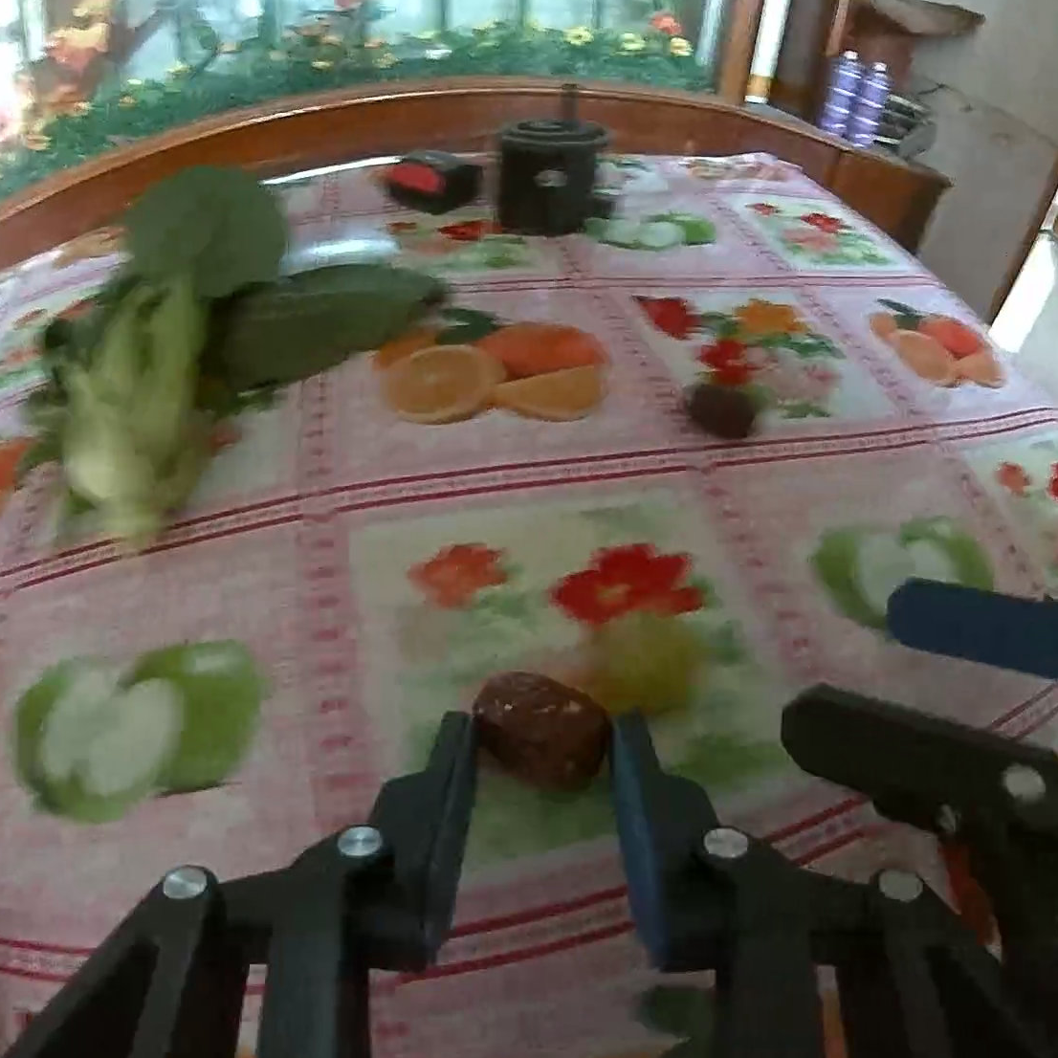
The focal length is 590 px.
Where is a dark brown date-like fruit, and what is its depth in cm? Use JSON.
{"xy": [541, 745], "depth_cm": 11.6}
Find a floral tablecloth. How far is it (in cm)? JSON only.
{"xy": [319, 514], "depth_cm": 16.1}
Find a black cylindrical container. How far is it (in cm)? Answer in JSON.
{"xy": [554, 174], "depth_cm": 25.4}
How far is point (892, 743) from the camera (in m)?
0.084
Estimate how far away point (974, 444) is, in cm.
20.7
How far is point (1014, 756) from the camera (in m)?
0.065
